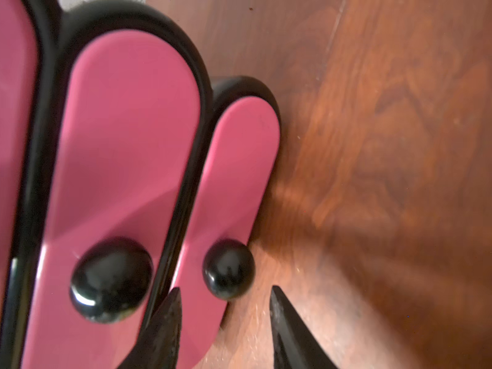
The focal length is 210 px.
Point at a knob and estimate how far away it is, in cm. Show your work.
Pixel: (112, 274)
Opposite edges: (82, 257), (140, 302)
Apparent span = sqrt((140 - 82)^2 + (302 - 257)^2) = 73 px
True span ≈ 2.7 cm
Distance = focal length * true span / apparent span = 210 * 2.7 / 73 = 7.8 cm
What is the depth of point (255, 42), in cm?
17.3
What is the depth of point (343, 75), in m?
0.115
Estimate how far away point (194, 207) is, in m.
0.105
